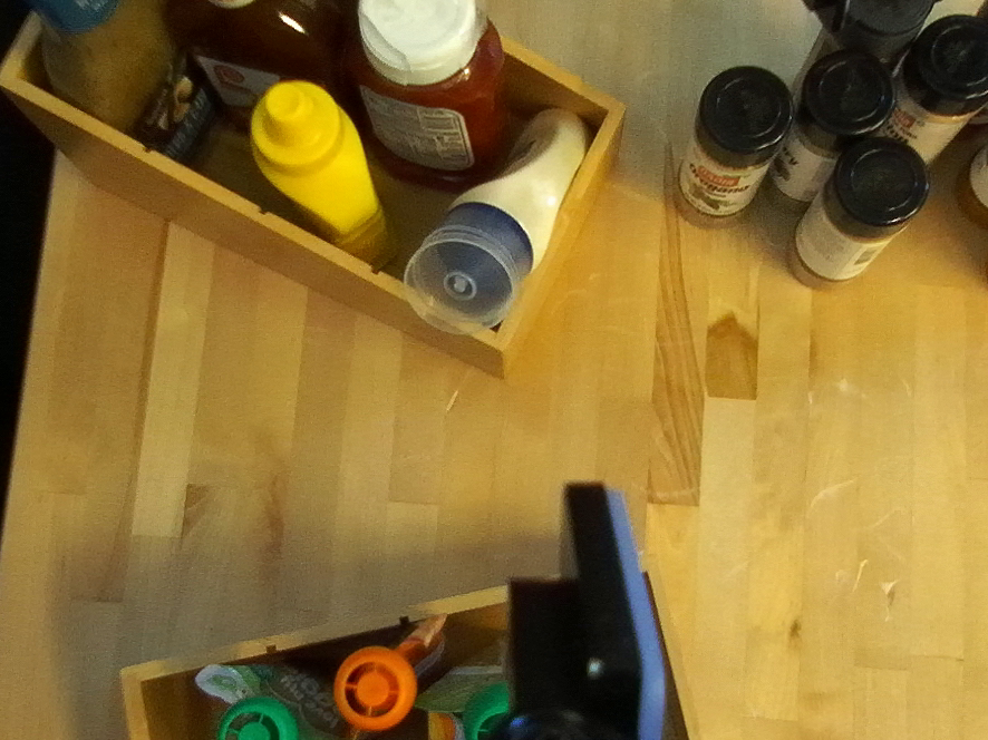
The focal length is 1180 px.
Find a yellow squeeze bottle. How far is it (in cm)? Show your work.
Pixel: (310, 155)
Endpoints: (295, 200), (362, 146)
Span in pixels = √((362 - 295)² + (200 - 146)²) = 86 px
Actual span ≈ 4.0 cm
Depth = focal length · actual span / span in pixels = 1180 · 4.0 / 86 = 54.9 cm
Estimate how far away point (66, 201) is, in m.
0.68
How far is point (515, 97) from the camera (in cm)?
62.0
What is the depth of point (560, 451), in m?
0.64
